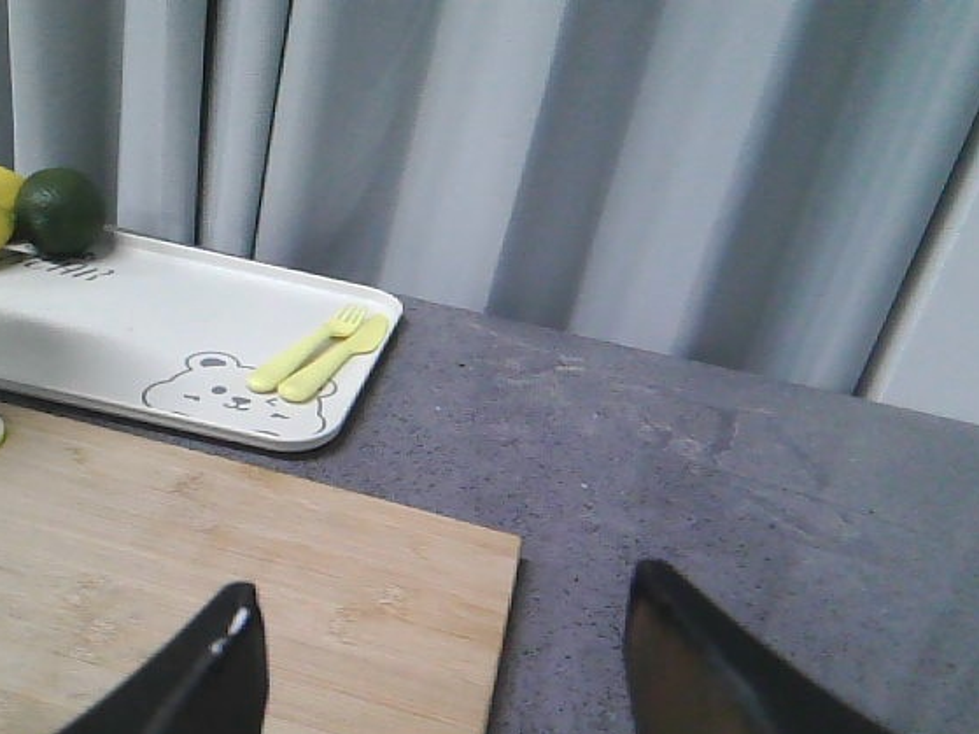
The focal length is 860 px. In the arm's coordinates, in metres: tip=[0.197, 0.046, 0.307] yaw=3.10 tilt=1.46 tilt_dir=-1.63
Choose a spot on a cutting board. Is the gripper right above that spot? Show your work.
Cutting board: pixel (46, 561)
Where the gripper would land: below the image
Offset right in the image ≈ -0.153 m
Offset up in the image ≈ 0.213 m
Image right, in the arm's axes = (cos(yaw), sin(yaw)) = (cos(3.10), sin(3.10)) = (-0.999, 0.042)
Image up, in the arm's axes = (-sin(yaw), cos(yaw)) = (-0.042, -0.999)
Move = offset right × image right + offset up × image up = -0.153 × (-0.999, 0.042) + 0.213 × (-0.042, -0.999) = (0.144, -0.219) m
Target = tip + move = (0.197, 0.046) + (0.144, -0.219) = (0.341, -0.173) m
Distance to move = √(0.144² + (-0.219)²) = 0.262 m
Lined up (within 0.02 m)? 0.262 ≥ 0.02, so no
